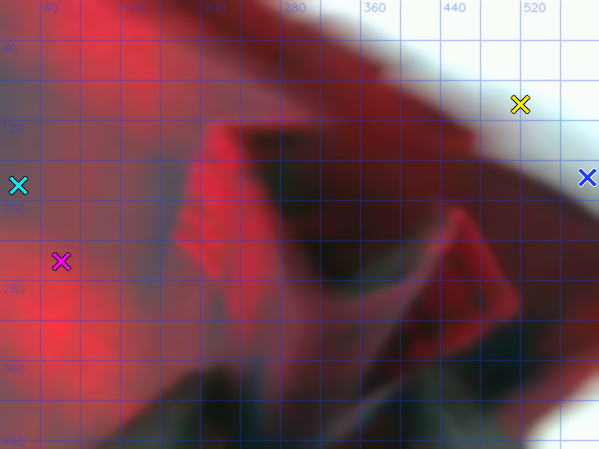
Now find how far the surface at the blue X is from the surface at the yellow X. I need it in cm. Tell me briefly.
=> Close to 2.2 cm.
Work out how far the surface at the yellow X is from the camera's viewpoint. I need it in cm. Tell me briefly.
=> 19.3 cm from the camera.
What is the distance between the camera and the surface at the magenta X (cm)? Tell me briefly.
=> About 21.2 cm.
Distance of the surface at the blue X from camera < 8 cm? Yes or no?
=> no
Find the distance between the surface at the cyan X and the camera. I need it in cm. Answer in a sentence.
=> It's about 21.5 cm away.
